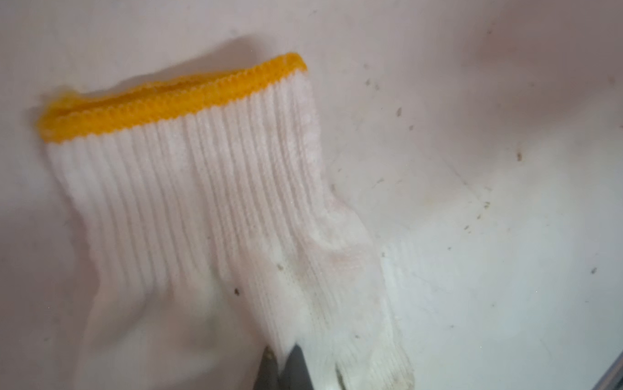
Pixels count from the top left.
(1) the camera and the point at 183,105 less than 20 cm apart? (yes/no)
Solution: yes
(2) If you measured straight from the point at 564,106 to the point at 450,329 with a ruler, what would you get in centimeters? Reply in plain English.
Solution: About 14.7 cm apart.
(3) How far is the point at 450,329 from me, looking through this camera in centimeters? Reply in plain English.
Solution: About 16.2 cm.
